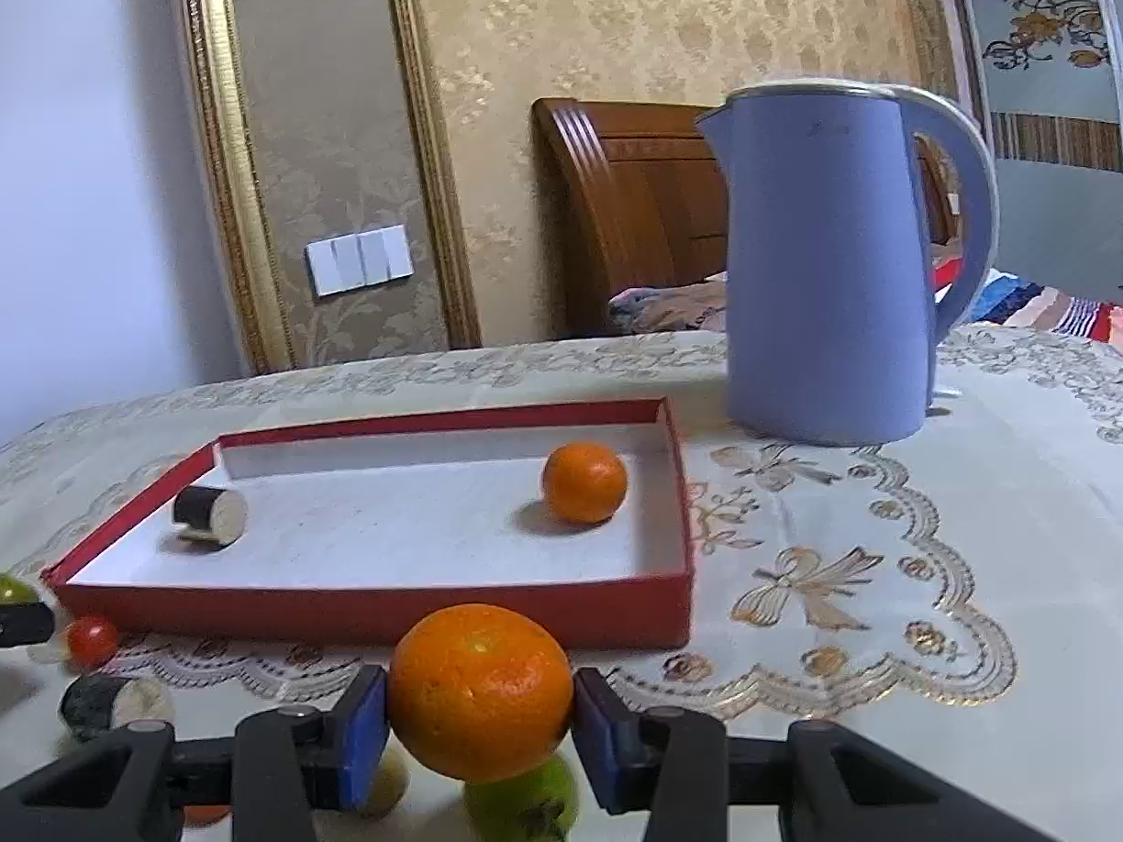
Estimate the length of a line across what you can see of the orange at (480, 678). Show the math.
Actual size ≈ 3.5 cm
Endpoints: (473, 780), (486, 606)
Apparent size = √((486 − 473)² + (780 − 606)²) = 174 px
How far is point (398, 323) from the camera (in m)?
1.155
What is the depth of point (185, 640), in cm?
31.1
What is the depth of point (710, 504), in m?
0.352
